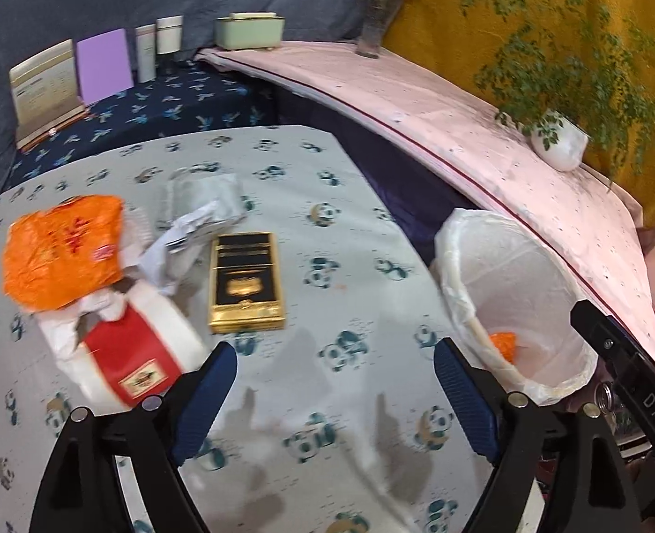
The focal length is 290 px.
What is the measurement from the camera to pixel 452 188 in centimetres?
48.2

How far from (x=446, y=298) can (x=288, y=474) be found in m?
0.197

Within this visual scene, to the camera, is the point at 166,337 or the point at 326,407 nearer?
the point at 166,337

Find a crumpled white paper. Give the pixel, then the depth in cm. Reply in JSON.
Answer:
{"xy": [178, 244], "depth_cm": 17.7}

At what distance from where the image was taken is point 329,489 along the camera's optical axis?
146mm

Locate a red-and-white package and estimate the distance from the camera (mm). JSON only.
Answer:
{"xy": [133, 357], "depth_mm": 138}

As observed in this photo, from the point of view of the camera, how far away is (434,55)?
0.845 meters

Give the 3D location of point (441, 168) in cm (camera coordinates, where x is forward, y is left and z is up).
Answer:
(39.4, -17.1, 14.7)

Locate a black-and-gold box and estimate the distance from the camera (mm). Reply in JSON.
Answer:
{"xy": [244, 282], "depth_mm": 217}

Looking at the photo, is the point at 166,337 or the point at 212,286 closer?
the point at 166,337

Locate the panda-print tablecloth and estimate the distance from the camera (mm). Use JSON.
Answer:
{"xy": [342, 249], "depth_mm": 274}

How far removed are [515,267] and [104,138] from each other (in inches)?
30.44

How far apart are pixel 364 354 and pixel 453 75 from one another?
1.103 m

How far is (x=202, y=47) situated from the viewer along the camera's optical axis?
0.677 m

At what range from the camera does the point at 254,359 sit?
19.4cm

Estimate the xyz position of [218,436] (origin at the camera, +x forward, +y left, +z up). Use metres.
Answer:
(0.156, 0.072, -0.111)

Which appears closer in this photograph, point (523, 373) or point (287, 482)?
point (287, 482)

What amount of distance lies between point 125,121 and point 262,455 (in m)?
0.650

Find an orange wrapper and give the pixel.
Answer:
(63, 254)

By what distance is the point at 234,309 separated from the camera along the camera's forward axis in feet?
0.658

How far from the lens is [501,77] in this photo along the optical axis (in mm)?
489

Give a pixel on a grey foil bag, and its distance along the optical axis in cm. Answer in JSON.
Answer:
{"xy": [206, 190], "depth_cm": 28.8}

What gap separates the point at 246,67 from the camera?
0.577 m
